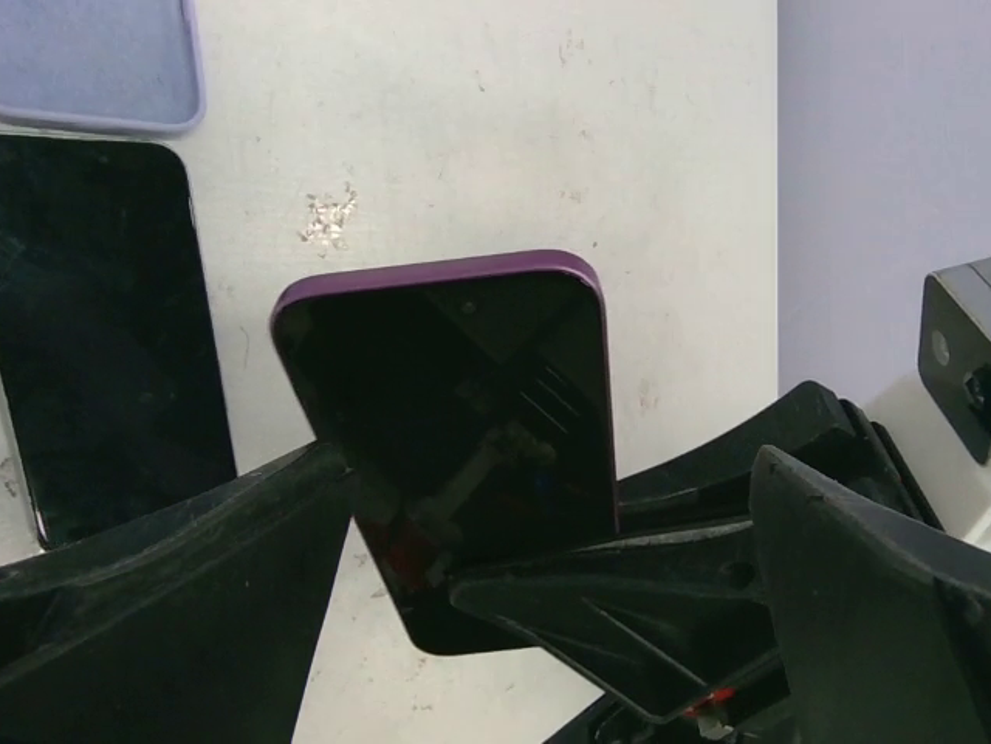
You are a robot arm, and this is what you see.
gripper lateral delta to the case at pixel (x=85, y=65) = Left by 16.8 centimeters.
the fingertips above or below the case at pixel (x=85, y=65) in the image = Below.
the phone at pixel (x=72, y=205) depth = 23.0 centimeters.
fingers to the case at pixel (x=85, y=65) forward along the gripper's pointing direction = 15.2 centimeters.
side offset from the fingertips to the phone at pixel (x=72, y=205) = Left by 16.9 centimeters.
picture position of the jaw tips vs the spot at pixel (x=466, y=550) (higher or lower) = Higher.
